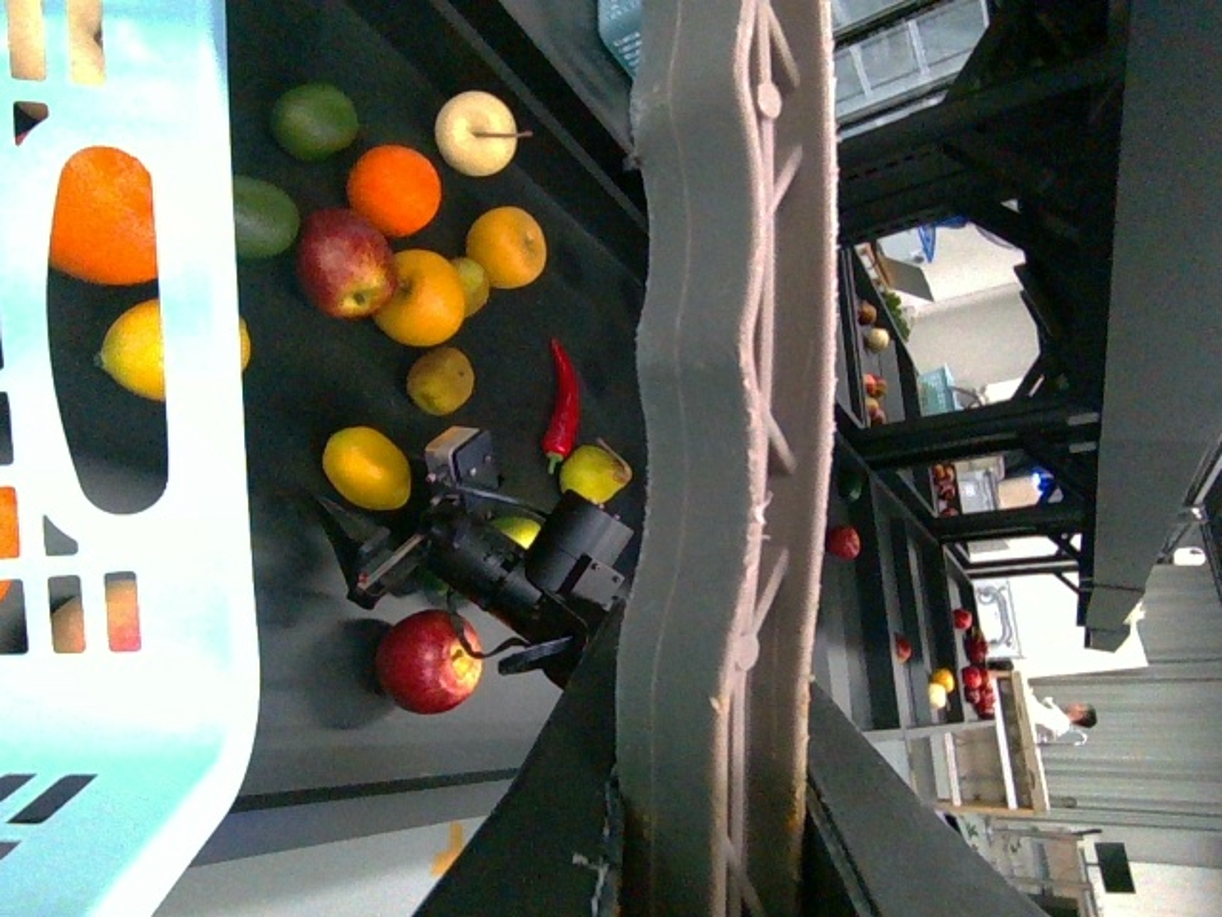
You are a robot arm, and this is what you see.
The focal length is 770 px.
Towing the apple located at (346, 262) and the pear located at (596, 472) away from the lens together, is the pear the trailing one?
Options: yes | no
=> no
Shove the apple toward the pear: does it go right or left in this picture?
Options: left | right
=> right
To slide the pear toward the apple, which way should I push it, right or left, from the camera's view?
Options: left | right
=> left
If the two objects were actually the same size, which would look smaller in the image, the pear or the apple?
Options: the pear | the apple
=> the pear
